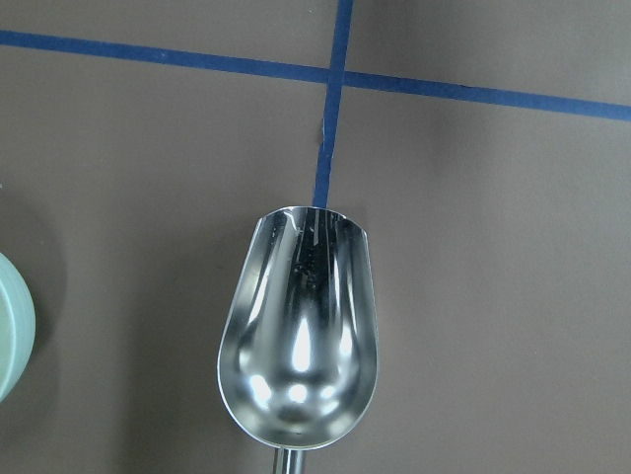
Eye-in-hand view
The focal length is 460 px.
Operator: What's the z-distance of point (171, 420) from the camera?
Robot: Roughly 31.5cm.
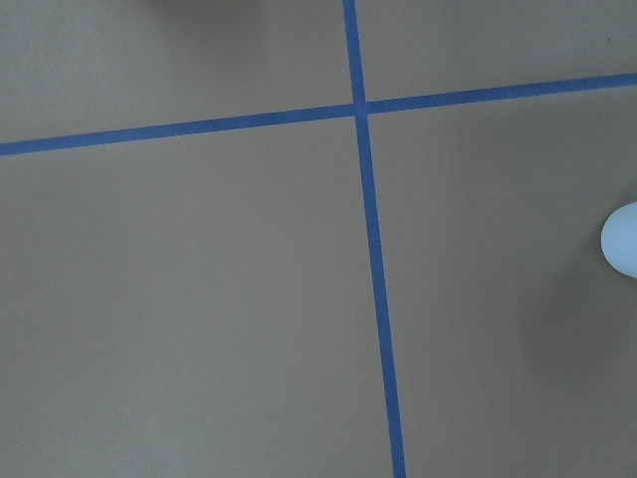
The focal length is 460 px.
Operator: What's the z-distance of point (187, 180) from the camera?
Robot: Roughly 37.4cm.
